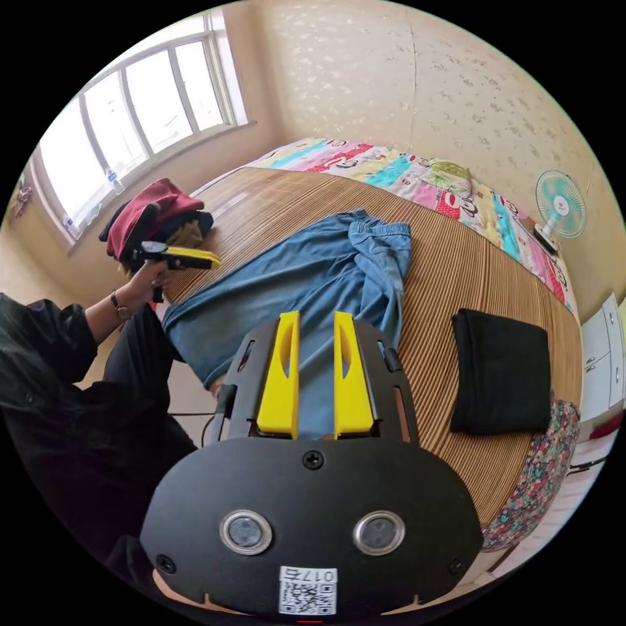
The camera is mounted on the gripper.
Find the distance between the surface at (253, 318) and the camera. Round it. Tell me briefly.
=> Relative to the camera, the surface at (253, 318) sits at a depth of 0.36m.
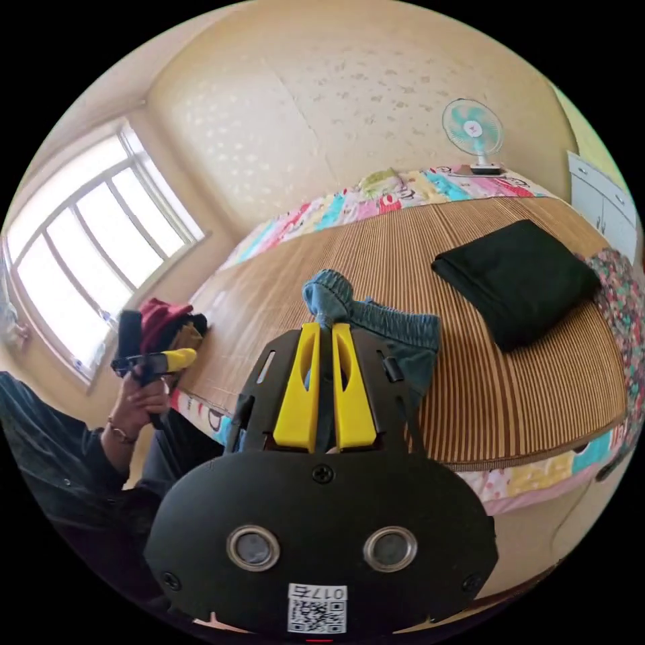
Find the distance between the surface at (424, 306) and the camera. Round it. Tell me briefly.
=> Relative to the camera, the surface at (424, 306) sits at a depth of 0.30m.
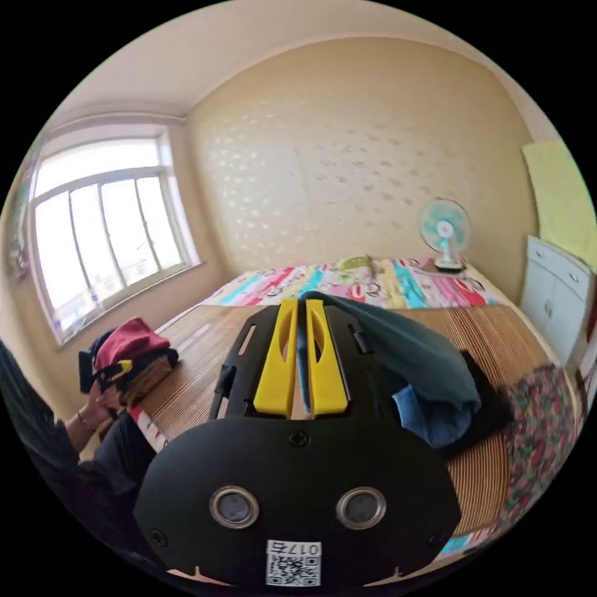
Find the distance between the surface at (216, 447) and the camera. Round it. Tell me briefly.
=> Relative to the camera, the surface at (216, 447) sits at a depth of 0.04m.
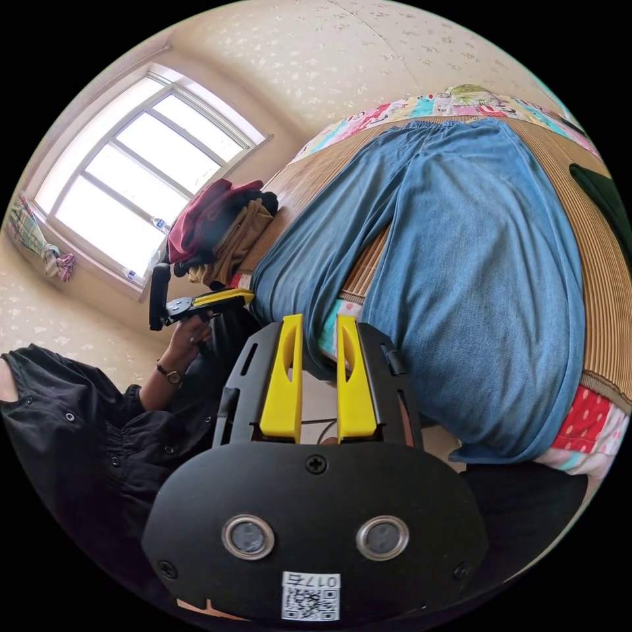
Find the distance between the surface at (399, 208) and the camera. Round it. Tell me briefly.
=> Relative to the camera, the surface at (399, 208) sits at a depth of 0.21m.
